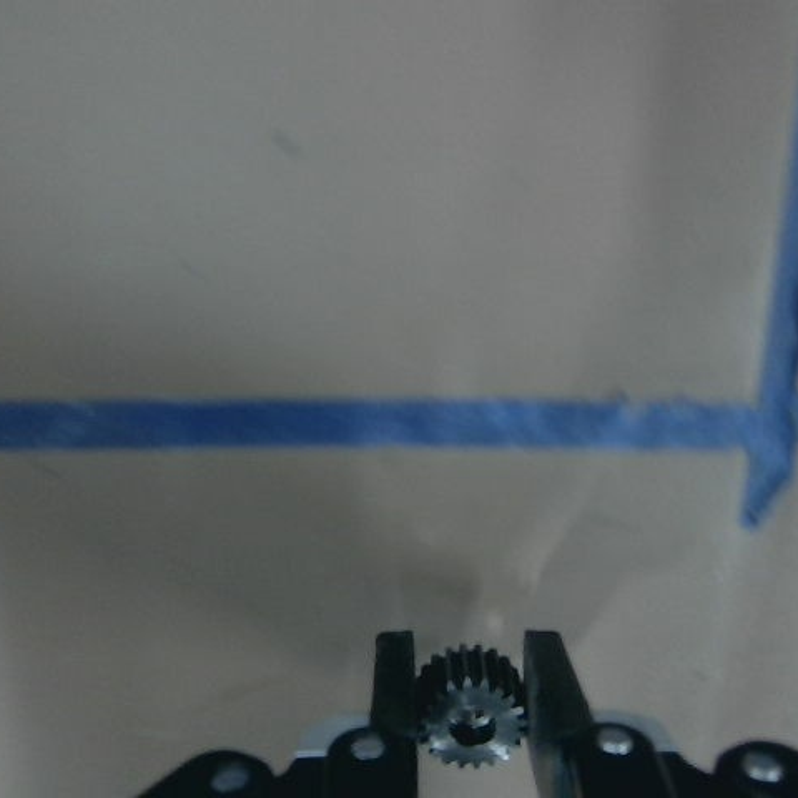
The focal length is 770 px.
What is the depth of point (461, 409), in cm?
15.2
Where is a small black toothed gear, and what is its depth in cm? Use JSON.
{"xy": [472, 699], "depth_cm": 14.4}
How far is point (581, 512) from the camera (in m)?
0.16
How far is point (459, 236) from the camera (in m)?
0.14
